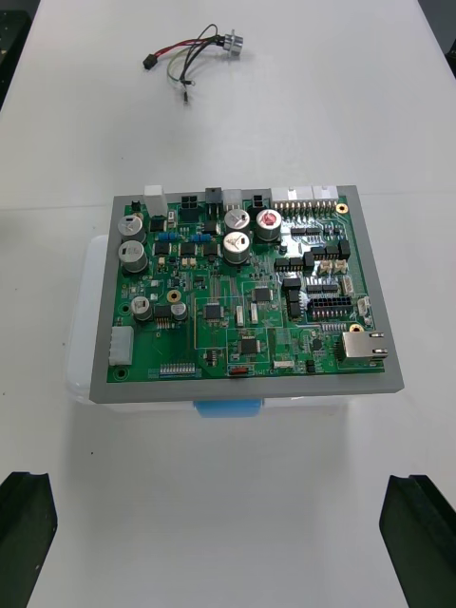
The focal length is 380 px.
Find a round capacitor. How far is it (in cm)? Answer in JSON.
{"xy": [268, 224], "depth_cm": 25.7}
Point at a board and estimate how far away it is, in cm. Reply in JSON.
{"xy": [228, 319], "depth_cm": 24.5}
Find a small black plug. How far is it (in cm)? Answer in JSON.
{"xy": [149, 62], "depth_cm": 60.9}
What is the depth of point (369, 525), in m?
0.32
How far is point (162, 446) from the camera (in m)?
0.35
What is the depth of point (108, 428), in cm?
35.8
